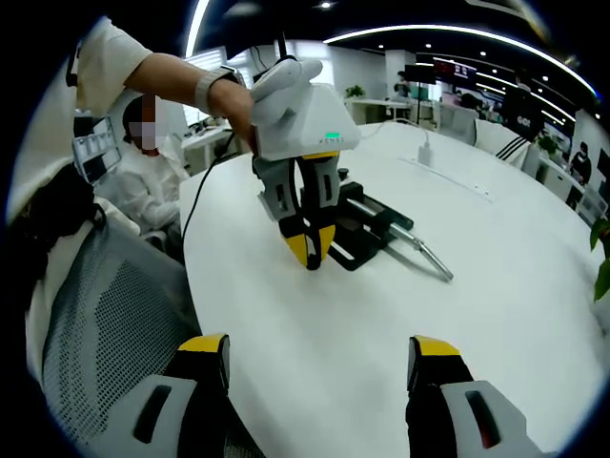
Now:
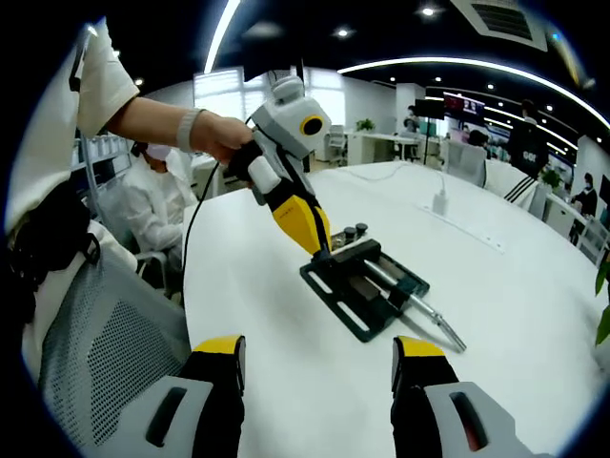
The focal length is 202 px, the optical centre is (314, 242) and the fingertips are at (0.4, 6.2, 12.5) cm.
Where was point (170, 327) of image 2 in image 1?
[172, 283]
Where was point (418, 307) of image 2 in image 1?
[400, 236]
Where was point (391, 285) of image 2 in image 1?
[371, 217]
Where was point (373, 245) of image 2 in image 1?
[355, 186]
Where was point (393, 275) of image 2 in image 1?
[375, 210]
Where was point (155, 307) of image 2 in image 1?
[158, 266]
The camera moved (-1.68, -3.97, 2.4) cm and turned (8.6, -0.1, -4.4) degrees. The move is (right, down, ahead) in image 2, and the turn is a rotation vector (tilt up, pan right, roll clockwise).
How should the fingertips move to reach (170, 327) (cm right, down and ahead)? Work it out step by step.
Match in image 1: (172, 283)
Lens distortion: too large to triangulate
Depth ≈ 20.9 cm
Right of the camera ≈ -20.0 cm
Down from the camera ≈ 11.7 cm
Offset = (right, down, depth) - fingertips = (-20.0, 11.7, 20.9) - (0.4, 6.2, 12.5) = (-20.4, 5.5, 8.4) cm
Between the fingers? no
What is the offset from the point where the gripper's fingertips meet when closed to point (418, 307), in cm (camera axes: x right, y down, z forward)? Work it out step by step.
Match in image 1: (400, 236)
Lens distortion: too large to triangulate
Depth ≈ 19.8 cm
Right of the camera ≈ 11.7 cm
Down from the camera ≈ 7.3 cm
Offset = (right, down, depth) - fingertips = (11.7, 7.3, 19.8) - (0.4, 6.2, 12.5) = (11.3, 1.1, 7.3) cm
Between the fingers? no
